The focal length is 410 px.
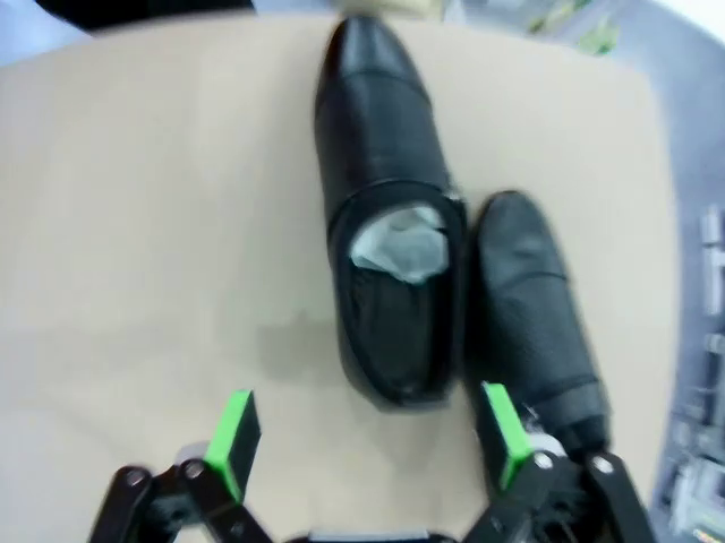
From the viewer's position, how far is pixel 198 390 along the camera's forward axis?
275 mm

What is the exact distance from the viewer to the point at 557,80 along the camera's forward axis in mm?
320

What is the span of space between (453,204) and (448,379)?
0.096m

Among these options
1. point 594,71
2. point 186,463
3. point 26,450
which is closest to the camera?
point 186,463

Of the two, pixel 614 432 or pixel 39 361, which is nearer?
pixel 39 361

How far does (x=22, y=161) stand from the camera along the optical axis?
0.245m

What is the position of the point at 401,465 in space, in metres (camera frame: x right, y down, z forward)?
(0.031, 0.147, 0.300)

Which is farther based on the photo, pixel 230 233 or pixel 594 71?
pixel 594 71

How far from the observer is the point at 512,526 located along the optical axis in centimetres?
7.1

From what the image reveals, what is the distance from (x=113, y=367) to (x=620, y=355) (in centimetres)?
43.7

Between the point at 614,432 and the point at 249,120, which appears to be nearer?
the point at 249,120

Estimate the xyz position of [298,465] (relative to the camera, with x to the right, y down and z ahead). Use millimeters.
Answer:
(-49, 141, 287)

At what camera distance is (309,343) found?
0.942ft

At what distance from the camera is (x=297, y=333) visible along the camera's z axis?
0.937ft

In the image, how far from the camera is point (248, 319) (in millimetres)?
280

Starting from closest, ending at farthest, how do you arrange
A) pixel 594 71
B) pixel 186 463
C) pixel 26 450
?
pixel 186 463, pixel 26 450, pixel 594 71

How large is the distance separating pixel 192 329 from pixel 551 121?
0.340 metres

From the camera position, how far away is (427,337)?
22.1 centimetres

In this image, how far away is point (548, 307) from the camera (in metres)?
0.258

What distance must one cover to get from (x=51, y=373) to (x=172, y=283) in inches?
5.32

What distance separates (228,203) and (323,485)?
0.225m

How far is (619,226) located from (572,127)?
102 millimetres

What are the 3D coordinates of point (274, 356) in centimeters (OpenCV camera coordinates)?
(-6.2, 5.5, 28.3)
